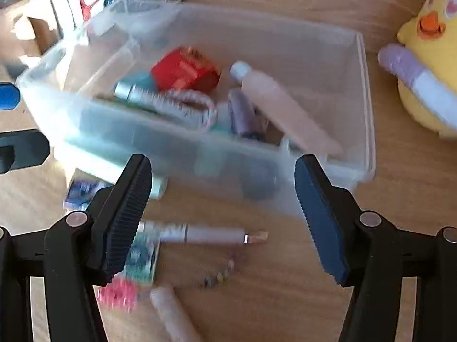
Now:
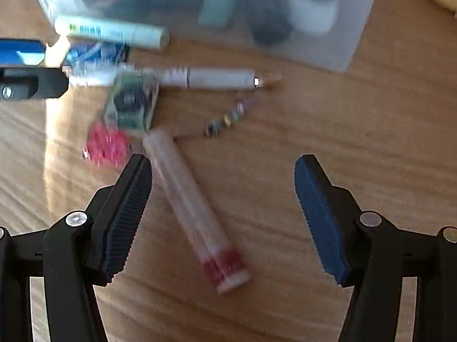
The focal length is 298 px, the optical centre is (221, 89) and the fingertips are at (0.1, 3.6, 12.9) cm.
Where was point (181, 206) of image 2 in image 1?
out of view
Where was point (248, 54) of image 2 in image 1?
[238, 206]
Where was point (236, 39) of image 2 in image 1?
[229, 194]
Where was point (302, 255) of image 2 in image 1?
out of view
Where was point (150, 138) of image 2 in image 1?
[155, 291]
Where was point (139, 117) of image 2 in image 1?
[145, 272]
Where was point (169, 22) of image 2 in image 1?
[167, 170]
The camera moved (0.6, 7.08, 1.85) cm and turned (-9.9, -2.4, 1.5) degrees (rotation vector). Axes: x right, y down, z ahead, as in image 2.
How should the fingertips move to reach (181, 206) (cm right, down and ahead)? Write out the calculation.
In image 1: out of view, so can't triangulate
Depth by eye ≈ 12.0 cm
Right of the camera ≈ -1.7 cm
Down from the camera ≈ 5.1 cm
Offset = (right, down, depth) - fingertips = (-1.7, 5.1, 12.0) - (0.1, 3.6, 12.9) = (-1.8, 1.5, -0.9) cm
Is that point where the fingertips would close? maybe
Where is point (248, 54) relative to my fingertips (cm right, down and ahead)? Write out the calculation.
In image 1: (238, 206)
Lens distortion: too large to triangulate
Depth by eye ≈ 19.5 cm
Right of the camera = (x - centre x) · depth / focal length = (248 - 221) · 19.5 / 298 = 1.8 cm
Down from the camera = (y - centre y) · depth / focal length = (54 - 89) · 19.5 / 298 = -2.3 cm
Offset = (right, down, depth) - fingertips = (1.8, -2.3, 19.5) - (0.1, 3.6, 12.9) = (1.7, -5.9, 6.6) cm
Is that point where the fingertips would close? no
